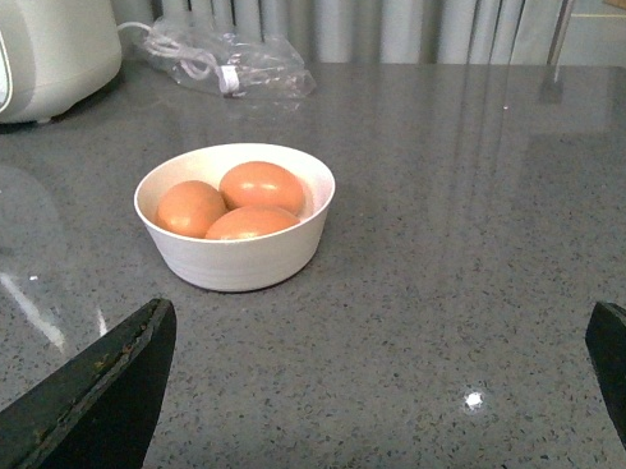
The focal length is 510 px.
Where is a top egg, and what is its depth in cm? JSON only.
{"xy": [252, 183], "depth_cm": 33.0}
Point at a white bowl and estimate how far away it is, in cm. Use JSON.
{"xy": [247, 265], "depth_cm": 27.4}
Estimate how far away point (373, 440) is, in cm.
21.5
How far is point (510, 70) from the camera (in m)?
0.682
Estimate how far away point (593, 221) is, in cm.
36.4
